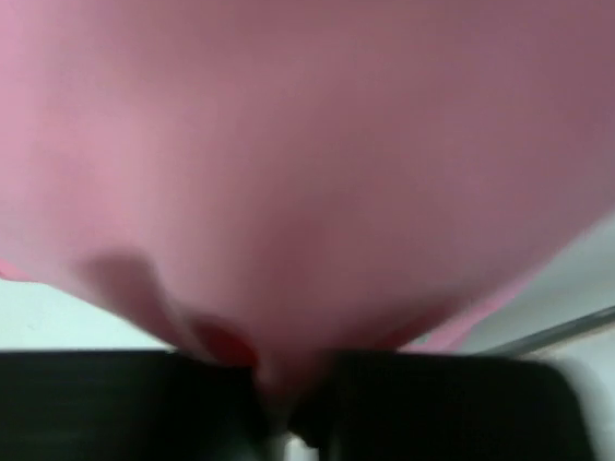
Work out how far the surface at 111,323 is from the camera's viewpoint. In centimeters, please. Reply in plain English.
Roughly 27.8 centimetres.
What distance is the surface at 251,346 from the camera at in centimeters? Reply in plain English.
About 8.1 centimetres from the camera.
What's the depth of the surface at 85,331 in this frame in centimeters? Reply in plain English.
Estimated at 28.1 centimetres.
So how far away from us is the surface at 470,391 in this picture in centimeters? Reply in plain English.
3.1 centimetres from the camera.
